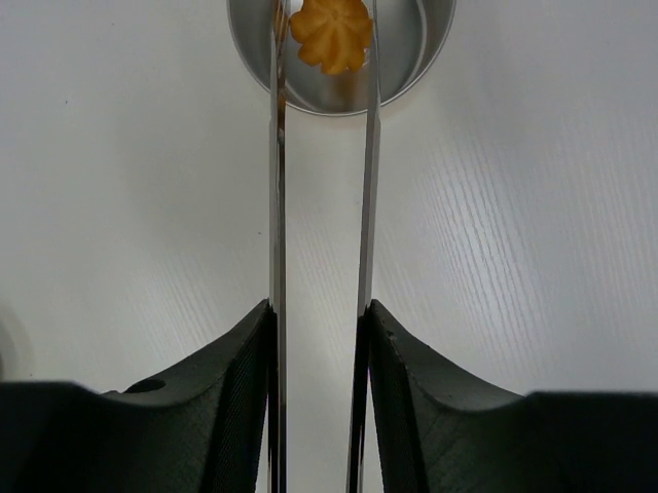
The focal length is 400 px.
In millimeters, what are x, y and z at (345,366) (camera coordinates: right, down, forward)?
(13, 86, 299)

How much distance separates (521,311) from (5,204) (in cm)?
39.5

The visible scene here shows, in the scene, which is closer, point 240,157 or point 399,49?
point 399,49

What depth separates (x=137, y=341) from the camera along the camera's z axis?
0.316m

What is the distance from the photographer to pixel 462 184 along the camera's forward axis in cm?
26.8

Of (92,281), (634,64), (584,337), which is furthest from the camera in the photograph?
(92,281)

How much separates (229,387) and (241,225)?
22.2 centimetres

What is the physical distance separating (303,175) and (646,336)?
25.9 centimetres

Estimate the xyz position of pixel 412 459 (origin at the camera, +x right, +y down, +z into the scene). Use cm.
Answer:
(1.5, 3.7, 7.0)

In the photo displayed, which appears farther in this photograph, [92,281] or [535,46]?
[92,281]

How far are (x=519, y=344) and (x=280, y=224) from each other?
189mm

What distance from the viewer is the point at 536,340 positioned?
0.918ft

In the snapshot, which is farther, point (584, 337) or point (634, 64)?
point (584, 337)

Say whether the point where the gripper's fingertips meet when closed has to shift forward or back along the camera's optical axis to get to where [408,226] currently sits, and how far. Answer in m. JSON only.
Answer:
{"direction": "forward", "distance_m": 0.127}

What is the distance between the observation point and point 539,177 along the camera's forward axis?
26.2cm

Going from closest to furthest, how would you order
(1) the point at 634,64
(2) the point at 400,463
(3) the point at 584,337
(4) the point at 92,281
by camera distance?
1. (2) the point at 400,463
2. (1) the point at 634,64
3. (3) the point at 584,337
4. (4) the point at 92,281

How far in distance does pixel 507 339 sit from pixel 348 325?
113mm

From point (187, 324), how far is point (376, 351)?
23.0 cm

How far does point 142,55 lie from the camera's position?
0.278m

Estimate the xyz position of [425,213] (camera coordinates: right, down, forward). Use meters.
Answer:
(0.065, -0.025, 0.274)

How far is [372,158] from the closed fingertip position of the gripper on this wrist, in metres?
0.149

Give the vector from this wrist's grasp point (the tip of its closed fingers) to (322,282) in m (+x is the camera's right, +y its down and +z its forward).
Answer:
(-0.001, 0.004, 0.141)

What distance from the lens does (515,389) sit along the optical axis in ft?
0.943

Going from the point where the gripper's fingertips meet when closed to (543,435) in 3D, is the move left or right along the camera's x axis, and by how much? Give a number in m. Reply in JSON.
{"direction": "right", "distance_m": 0.023}

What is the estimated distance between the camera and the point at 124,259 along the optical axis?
30.6 cm

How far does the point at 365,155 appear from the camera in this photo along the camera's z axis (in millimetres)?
271

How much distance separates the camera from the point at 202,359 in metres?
0.090
